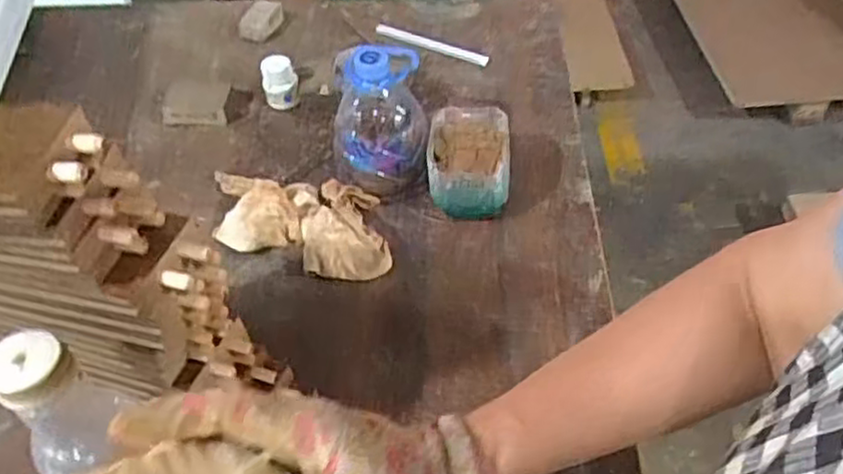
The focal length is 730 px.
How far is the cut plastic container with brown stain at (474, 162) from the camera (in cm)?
73.0
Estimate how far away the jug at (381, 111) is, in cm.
71.7
